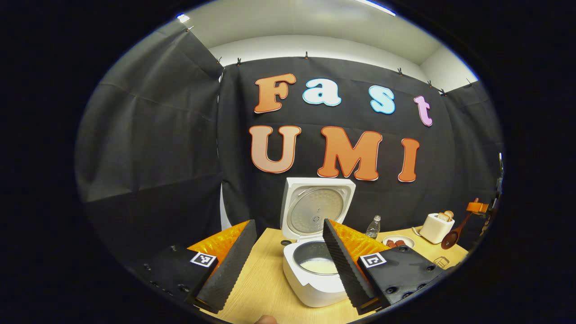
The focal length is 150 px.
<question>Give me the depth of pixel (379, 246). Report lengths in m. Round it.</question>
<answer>0.07</answer>
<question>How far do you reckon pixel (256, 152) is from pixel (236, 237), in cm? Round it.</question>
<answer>75</answer>
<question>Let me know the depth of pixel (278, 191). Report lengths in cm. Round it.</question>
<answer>81</answer>
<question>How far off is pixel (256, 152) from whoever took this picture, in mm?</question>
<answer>828</answer>
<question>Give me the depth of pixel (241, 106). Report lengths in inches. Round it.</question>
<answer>33</answer>
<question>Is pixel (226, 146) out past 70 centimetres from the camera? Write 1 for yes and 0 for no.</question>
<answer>1</answer>
